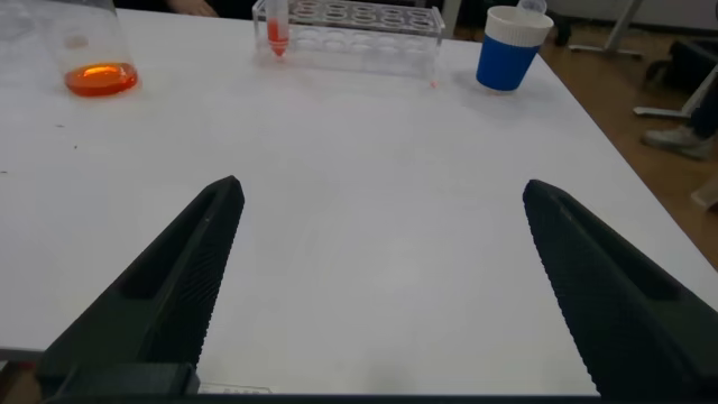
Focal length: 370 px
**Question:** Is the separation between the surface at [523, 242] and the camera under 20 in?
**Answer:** yes

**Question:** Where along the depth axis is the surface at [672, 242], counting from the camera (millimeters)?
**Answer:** about 313 mm

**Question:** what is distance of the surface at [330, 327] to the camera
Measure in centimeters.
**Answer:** about 23.5 cm

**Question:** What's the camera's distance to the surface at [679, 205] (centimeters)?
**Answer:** about 147.2 cm

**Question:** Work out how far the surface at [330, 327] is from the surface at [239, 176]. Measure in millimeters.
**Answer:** about 167 mm

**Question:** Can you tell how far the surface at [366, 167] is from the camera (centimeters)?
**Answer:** about 35.5 cm

